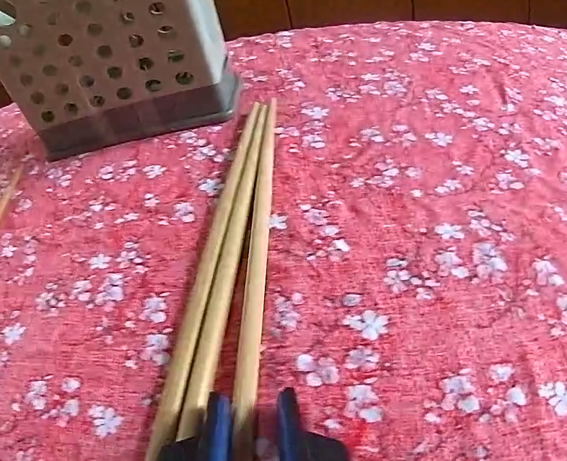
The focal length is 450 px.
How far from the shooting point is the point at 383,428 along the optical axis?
115 mm

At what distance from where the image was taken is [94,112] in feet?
0.779

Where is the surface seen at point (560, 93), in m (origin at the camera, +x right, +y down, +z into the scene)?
(0.168, -0.089, 0.224)

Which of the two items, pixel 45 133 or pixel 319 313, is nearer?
pixel 319 313

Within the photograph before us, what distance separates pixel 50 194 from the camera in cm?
23.1

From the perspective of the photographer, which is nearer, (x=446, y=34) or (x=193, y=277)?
(x=193, y=277)

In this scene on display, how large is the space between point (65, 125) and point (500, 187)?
23.8cm

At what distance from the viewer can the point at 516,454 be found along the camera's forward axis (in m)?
0.101

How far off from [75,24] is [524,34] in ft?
1.026

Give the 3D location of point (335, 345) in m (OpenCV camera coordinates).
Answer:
(0.016, 0.036, 0.136)

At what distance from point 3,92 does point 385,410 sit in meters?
1.659

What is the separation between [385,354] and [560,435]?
61 mm

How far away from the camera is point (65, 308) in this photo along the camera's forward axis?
0.543ft

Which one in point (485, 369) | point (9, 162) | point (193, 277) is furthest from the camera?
point (9, 162)

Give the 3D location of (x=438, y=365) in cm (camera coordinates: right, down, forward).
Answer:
(4.8, 3.9, 12.5)

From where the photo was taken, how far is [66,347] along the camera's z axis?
0.152 meters

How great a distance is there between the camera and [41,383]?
14.2 centimetres

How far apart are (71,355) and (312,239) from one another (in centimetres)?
10.2

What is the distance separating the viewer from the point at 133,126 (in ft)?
0.803

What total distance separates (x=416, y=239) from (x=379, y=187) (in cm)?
3.3

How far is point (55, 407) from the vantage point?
13.4cm

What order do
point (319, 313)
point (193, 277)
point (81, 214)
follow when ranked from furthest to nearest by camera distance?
point (81, 214) → point (193, 277) → point (319, 313)
